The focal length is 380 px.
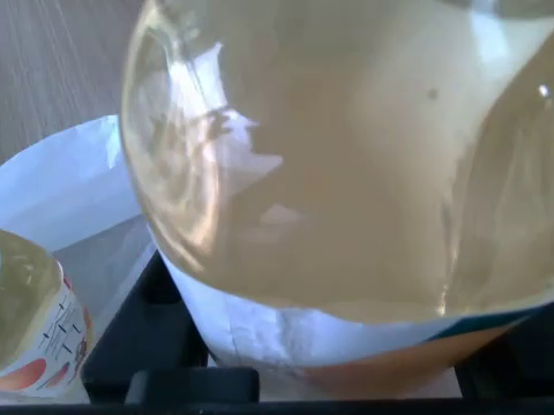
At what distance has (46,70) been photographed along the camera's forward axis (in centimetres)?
43.5

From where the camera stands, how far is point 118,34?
50.2cm

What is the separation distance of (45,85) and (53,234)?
0.678 feet

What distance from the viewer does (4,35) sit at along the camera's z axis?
0.45 meters

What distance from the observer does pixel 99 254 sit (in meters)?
0.33

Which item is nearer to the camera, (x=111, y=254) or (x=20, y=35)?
(x=111, y=254)

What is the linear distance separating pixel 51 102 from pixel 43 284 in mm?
295

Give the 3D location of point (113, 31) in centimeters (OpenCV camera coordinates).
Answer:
(-21.7, -23.5, 50.2)

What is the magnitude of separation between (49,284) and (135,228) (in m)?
0.16

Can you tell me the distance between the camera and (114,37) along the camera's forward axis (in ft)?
1.62

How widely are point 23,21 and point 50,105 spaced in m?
0.16

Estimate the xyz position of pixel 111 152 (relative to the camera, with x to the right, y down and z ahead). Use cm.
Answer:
(-13.7, -4.6, 31.4)

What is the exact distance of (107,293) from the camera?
1.046ft

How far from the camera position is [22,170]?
29.3cm

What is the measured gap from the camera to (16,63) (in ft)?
1.41

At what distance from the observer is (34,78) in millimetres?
423

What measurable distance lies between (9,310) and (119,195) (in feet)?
0.57

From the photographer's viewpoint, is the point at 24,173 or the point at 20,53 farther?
the point at 20,53

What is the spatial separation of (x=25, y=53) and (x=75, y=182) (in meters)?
0.24

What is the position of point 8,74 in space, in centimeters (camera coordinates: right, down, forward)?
(-29.7, -14.8, 41.9)
